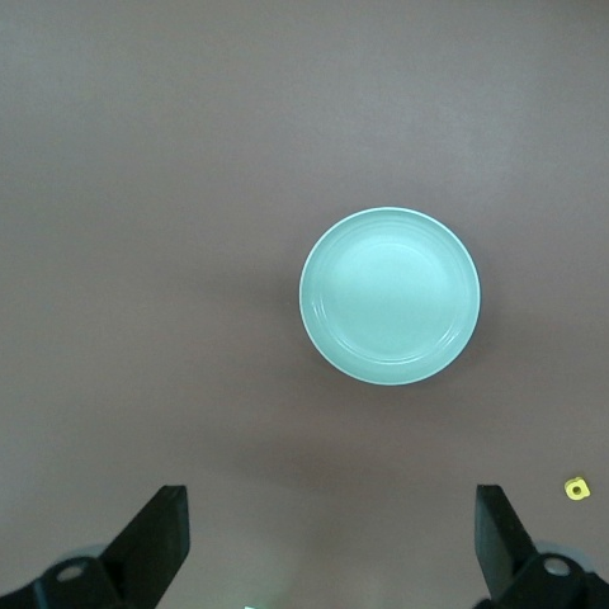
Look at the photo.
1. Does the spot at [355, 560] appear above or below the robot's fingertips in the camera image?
The spot at [355, 560] appears below the robot's fingertips in the camera image.
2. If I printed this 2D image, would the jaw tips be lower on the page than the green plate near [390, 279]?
Yes.
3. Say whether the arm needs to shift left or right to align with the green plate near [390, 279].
The answer is right.
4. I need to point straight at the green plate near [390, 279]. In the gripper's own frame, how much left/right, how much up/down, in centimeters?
Move 3.8 centimetres right and 6.2 centimetres up.
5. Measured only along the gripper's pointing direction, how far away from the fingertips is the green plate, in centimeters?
39.2 centimetres forward.
